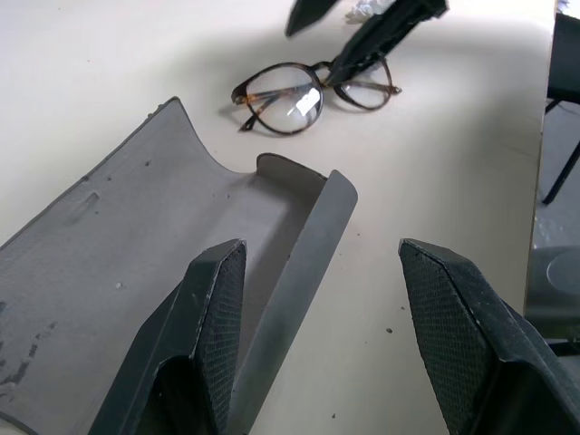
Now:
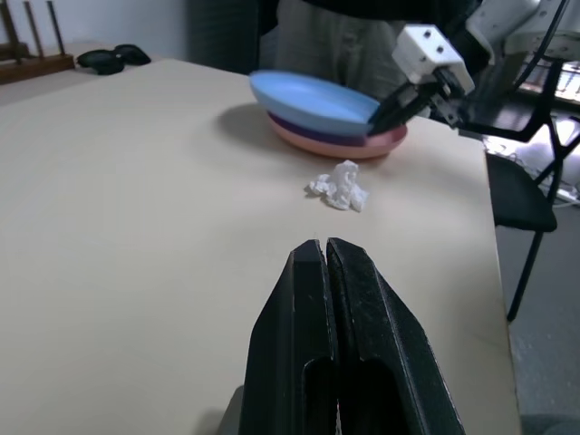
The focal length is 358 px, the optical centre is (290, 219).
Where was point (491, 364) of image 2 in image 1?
[518, 168]
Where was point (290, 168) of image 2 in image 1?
out of view
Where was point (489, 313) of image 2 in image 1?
[525, 129]
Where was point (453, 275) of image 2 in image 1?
[494, 97]
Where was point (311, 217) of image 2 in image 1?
hidden
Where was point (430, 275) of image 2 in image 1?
[470, 96]
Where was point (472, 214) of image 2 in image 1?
[527, 45]
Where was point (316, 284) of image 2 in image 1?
on the gripper
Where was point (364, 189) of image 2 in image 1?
hidden
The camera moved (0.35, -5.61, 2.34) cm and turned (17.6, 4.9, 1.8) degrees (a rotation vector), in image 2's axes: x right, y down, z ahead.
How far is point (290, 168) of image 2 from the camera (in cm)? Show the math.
In image 1: out of view, so can't triangulate
Estimated depth ≈ 39.1 cm
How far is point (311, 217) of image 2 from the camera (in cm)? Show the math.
In image 1: hidden, so can't triangulate
Estimated depth ≈ 32.5 cm
